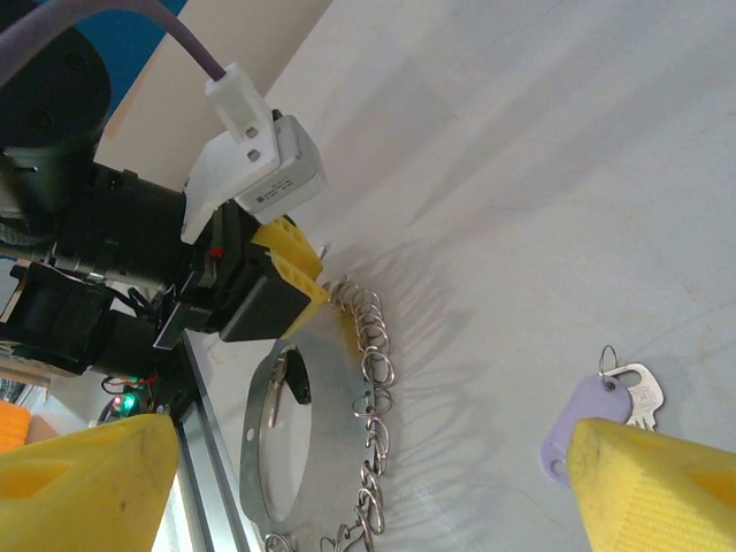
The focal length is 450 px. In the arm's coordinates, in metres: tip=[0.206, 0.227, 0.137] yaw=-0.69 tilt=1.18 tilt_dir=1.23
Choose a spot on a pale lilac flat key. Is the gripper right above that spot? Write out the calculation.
Pale lilac flat key: at (589, 400)
Going straight down, the gripper lands at: (578, 503)
Gap right in the image ≈ 0.014 m
Gap up in the image ≈ 0.038 m
Image right, in the arm's axes = (cos(yaw), sin(yaw)) = (cos(-0.69), sin(-0.69)) = (0.771, -0.637)
Image up, in the arm's axes = (-sin(yaw), cos(yaw)) = (0.637, 0.771)
Move = gap right * image right + gap up * image up = 0.014 * (0.771, -0.637) + 0.038 * (0.637, 0.771) = (0.035, 0.020) m
Goal = tip + move = (0.206, 0.227) + (0.035, 0.020) = (0.241, 0.247) m
Length of the move = sqrt(0.035^2 + 0.020^2) = 0.040 m
Lined up (within 0.02 m)? 0.040 >= 0.02, so no
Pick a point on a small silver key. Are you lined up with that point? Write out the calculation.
Small silver key: at (639, 391)
Going straight down, the gripper lands at: (578, 503)
Gap right in the image ≈ 0.034 m
Gap up in the image ≈ 0.037 m
Image right, in the arm's axes = (cos(yaw), sin(yaw)) = (cos(-0.69), sin(-0.69)) = (0.771, -0.637)
Image up, in the arm's axes = (-sin(yaw), cos(yaw)) = (0.637, 0.771)
Move = gap right * image right + gap up * image up = 0.034 * (0.771, -0.637) + 0.037 * (0.637, 0.771) = (0.050, 0.007) m
Goal = tip + move = (0.206, 0.227) + (0.050, 0.007) = (0.256, 0.234) m
Length of the move = sqrt(0.050^2 + 0.007^2) = 0.050 m
Lined up (within 0.02 m)? 0.050 >= 0.02, so no
